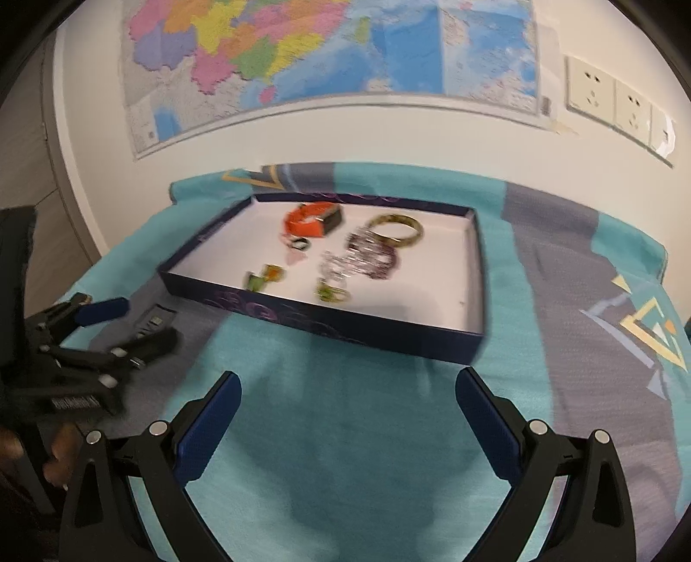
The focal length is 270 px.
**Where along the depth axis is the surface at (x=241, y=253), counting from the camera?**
It's roughly 278 millimeters from the lens.

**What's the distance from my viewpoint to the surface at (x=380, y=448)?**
Depth: 126 millimeters.

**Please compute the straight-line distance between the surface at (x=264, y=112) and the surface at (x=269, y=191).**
About 147 millimeters.

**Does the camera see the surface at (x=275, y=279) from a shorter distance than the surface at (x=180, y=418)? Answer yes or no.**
No

